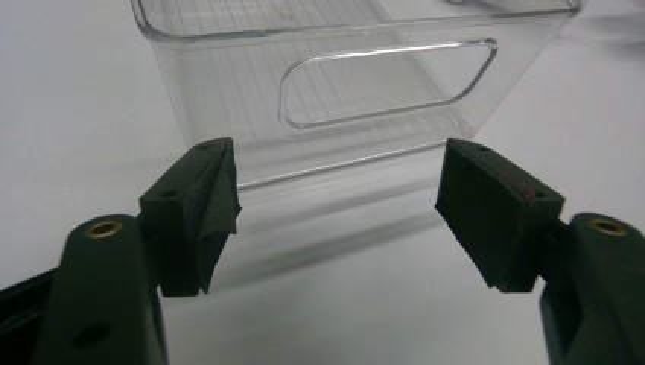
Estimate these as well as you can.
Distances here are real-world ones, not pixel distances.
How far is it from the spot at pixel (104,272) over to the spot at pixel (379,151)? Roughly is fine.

141 mm.

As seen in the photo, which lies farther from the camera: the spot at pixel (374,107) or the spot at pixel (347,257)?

The spot at pixel (374,107).

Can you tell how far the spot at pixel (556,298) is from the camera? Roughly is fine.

69 mm.

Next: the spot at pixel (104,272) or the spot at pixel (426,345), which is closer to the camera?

The spot at pixel (104,272).

